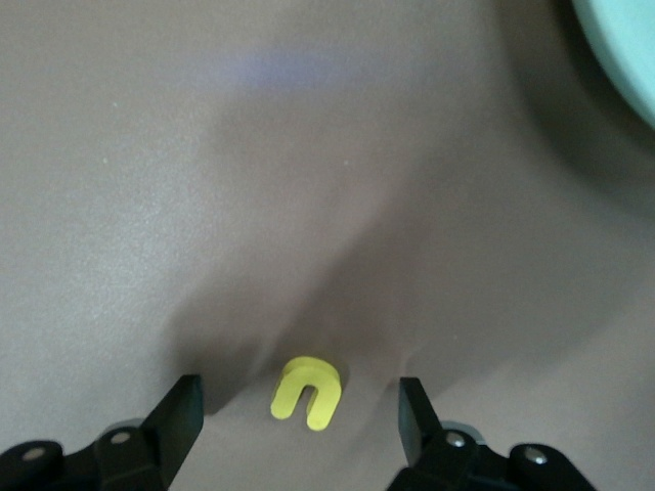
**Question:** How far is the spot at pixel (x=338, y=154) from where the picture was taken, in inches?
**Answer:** 5.3 in

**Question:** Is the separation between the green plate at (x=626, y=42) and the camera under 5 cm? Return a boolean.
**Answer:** false

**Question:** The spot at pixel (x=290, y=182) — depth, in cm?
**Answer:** 13.6 cm

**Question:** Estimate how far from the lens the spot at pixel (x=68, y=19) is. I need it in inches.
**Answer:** 4.8 in

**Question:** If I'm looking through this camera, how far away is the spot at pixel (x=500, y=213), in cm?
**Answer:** 14.2 cm

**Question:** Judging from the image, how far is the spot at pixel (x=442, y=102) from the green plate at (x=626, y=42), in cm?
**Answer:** 5.0 cm

